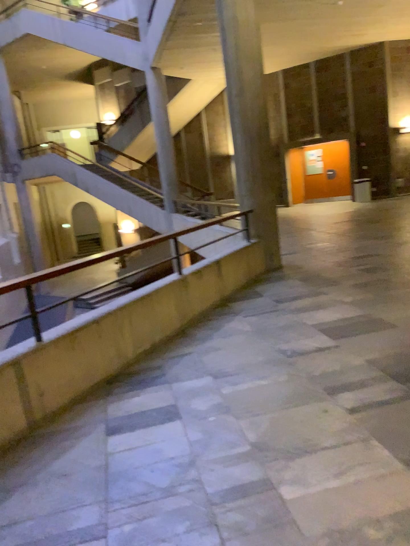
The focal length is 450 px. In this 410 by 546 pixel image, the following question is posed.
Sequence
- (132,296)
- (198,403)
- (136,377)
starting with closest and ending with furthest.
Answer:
(198,403)
(136,377)
(132,296)

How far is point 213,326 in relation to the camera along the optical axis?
427cm

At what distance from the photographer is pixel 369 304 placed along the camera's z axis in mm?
4285

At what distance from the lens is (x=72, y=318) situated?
11.0ft

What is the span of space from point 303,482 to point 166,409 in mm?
1053

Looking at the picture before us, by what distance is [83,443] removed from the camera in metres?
2.58

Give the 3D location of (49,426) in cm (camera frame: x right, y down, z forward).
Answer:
(-97, 100, 283)

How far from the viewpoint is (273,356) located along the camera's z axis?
344 centimetres

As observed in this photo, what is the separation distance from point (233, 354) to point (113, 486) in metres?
1.59

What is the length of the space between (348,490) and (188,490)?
71cm

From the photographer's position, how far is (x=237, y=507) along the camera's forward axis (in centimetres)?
194

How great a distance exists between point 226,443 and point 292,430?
363 millimetres

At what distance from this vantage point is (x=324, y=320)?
13.3 ft

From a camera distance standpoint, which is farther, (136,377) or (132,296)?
(132,296)

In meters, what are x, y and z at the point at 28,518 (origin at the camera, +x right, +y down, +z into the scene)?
(-0.79, 1.13, 2.03)

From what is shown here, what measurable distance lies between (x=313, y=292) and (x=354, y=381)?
2.04 metres

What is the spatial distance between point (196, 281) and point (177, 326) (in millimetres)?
617

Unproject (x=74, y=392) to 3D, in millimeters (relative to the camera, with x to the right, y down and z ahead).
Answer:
(-915, 889, 3213)

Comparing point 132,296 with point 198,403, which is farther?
point 132,296

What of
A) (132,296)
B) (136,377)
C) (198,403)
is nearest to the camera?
(198,403)

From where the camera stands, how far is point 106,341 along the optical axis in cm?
356

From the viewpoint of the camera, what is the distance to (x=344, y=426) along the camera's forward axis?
2.42 metres
